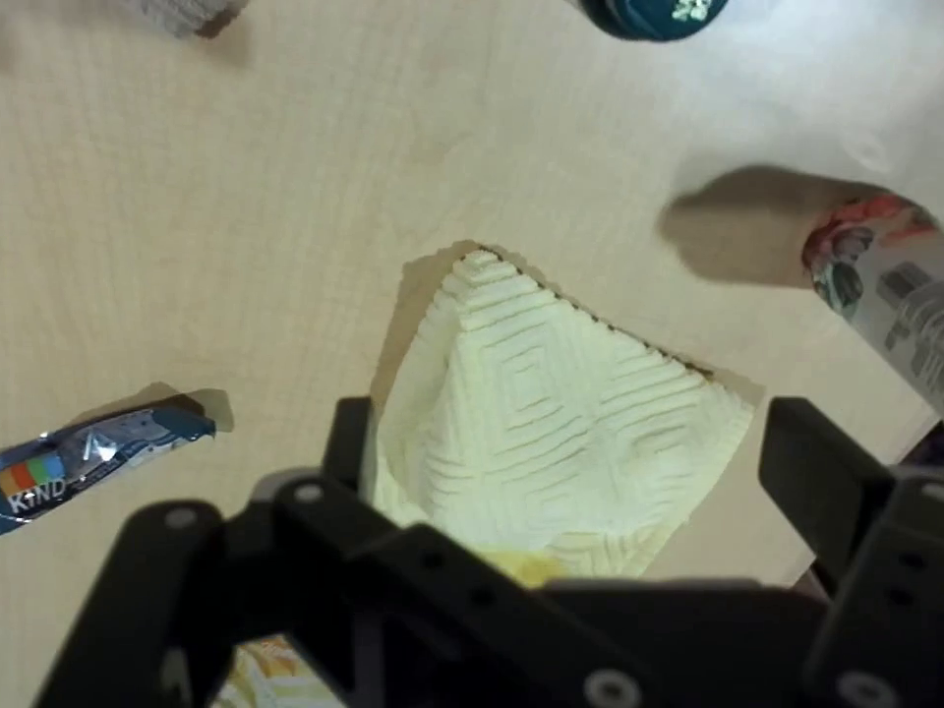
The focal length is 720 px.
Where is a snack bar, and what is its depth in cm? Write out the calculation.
Position in the image: (85, 462)
Endpoints: (66, 426), (94, 484)
Apparent size = √((94 − 66)² + (484 − 426)²) = 64 px
Actual size ≈ 4.0 cm
Depth = focal length × actual size / apparent size = 720 × 4.0 / 64 = 45.0 cm
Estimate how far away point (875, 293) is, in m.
0.350
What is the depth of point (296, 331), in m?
0.419
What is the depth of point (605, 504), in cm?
42.8
